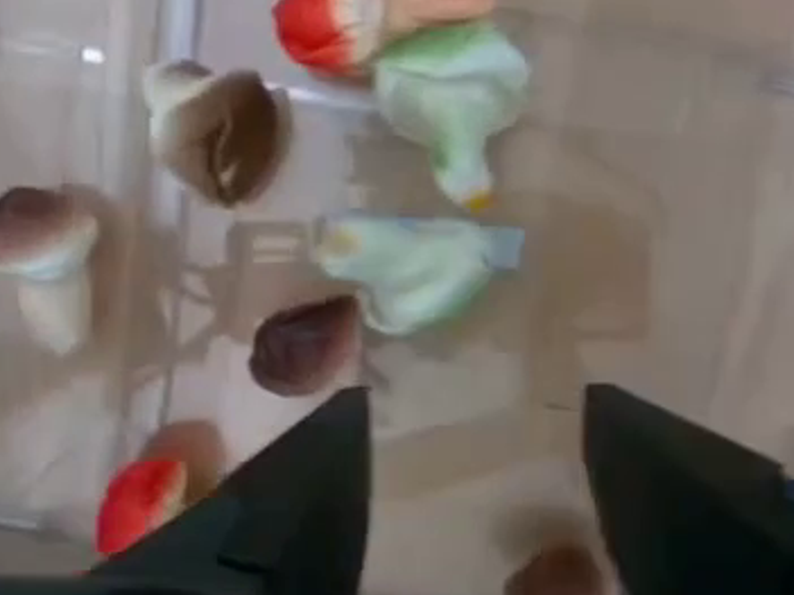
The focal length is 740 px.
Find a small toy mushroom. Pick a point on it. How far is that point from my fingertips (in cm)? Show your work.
Where the fingertips would meet: at (472, 425), depth ≈ 11.0 cm
Small toy mushroom: at (32, 231), depth ≈ 15.3 cm
Ahead = object depth - fingertip depth = 15.3 - 11.0 = 4.3 cm
Right of the fingertips ≈ -8.8 cm
Down from the fingertips ≈ -3.3 cm
Distance = √(ahead² + right² + down²) = √(4.3² + (-8.8)² + (-3.3)²) = 10.3 cm
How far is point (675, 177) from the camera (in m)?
0.167
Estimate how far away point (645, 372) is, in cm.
17.5
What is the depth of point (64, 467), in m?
0.182
